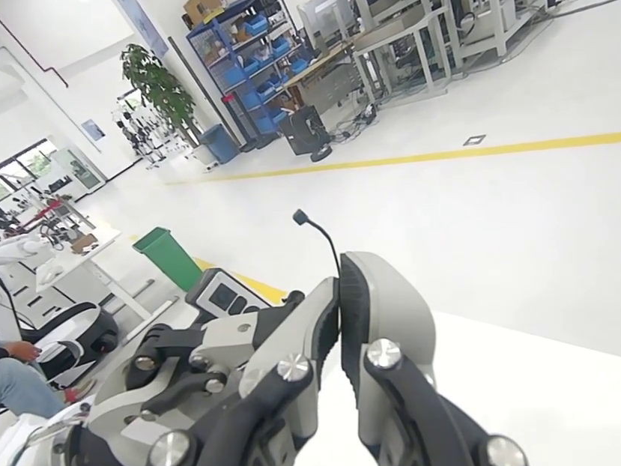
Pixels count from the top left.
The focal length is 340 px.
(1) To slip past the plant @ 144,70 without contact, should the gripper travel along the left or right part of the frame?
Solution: Right.
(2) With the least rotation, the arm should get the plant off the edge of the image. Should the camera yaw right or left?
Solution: Right.
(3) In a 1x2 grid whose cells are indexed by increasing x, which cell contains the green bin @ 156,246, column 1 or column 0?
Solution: Column 0.
